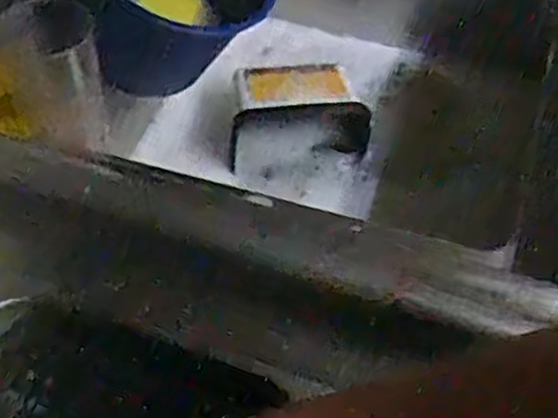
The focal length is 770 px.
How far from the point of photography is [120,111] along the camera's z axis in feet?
3.25

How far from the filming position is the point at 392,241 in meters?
0.66

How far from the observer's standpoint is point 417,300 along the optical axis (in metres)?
0.60

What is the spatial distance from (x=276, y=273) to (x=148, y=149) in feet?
1.51

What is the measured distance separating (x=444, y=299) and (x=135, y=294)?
0.848 ft

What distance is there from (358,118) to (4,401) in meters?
0.61

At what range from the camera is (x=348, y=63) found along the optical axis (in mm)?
1241

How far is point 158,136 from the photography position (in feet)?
3.35

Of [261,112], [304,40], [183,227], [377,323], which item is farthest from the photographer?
[304,40]

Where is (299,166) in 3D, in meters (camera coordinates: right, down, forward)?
(0.028, -0.059, 1.057)

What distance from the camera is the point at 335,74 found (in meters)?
1.07

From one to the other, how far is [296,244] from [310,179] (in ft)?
1.41

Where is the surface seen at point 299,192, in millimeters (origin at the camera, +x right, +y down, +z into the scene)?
(28, -23, 1068)

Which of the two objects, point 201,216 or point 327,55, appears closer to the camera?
point 201,216

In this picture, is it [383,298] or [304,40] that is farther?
[304,40]

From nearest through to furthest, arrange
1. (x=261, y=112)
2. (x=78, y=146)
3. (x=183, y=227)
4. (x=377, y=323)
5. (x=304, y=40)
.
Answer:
(x=377, y=323), (x=183, y=227), (x=78, y=146), (x=261, y=112), (x=304, y=40)

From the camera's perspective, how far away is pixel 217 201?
0.68m

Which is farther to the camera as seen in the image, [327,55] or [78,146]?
[327,55]

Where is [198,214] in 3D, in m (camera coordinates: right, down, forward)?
(-0.070, 0.004, 0.661)

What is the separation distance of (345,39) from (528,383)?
31.84 inches

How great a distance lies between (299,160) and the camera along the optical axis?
1055mm

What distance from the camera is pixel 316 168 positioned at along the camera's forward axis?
1.06m

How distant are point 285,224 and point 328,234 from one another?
0.130 ft
